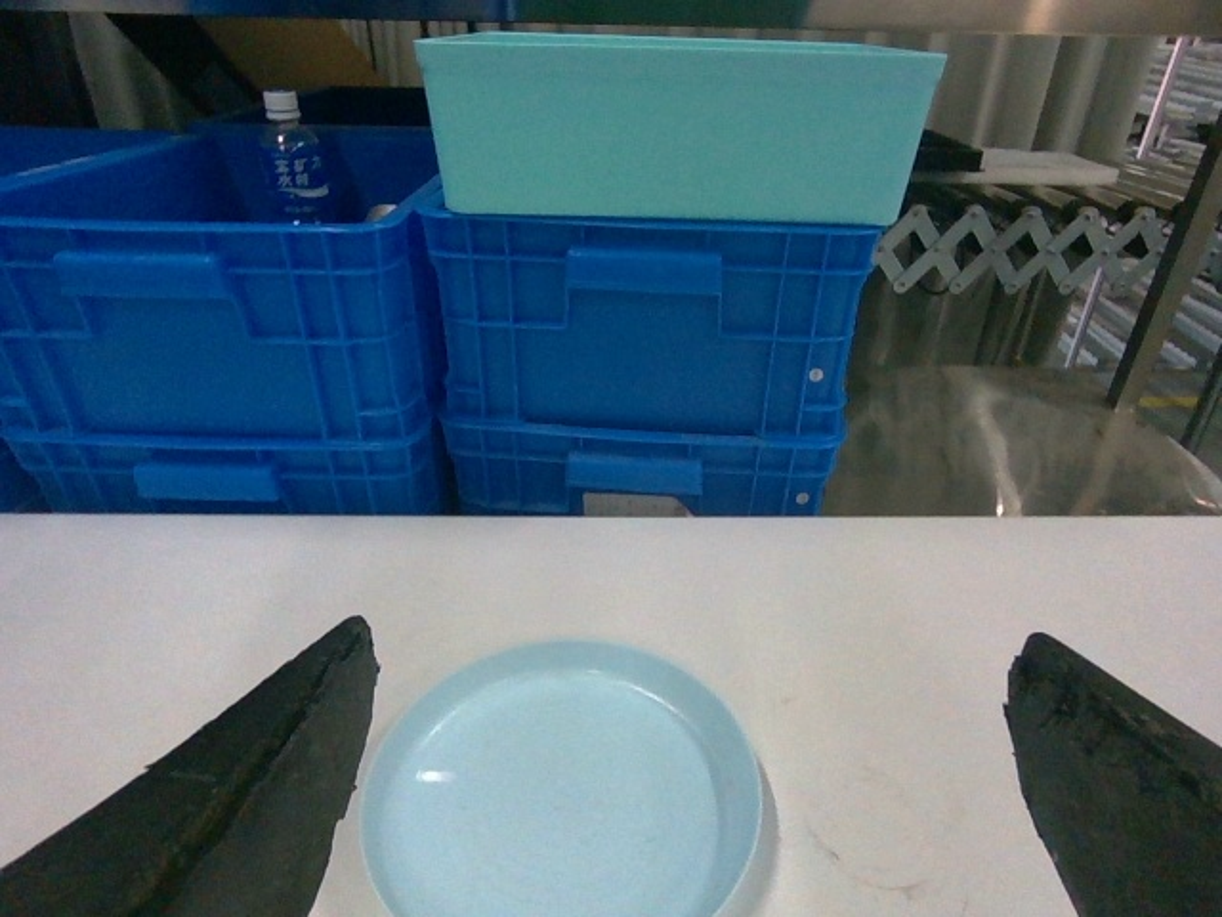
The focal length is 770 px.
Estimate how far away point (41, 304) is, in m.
0.50
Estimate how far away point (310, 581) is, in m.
0.50
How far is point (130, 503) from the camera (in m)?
0.58
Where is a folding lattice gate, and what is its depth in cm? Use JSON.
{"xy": [1012, 237], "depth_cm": 137.0}
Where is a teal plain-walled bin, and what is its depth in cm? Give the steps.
Position in the image: (678, 125)
Opposite edges: (432, 121), (920, 135)
Apparent size = sqrt((920 - 432)^2 + (135 - 121)^2) = 488 px
Physical size: about 29.9 cm
Distance from the camera = focal length * physical size / apparent size = 770 * 29.9 / 488 = 47.2 cm
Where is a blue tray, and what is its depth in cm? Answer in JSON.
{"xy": [564, 784], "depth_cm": 37.1}
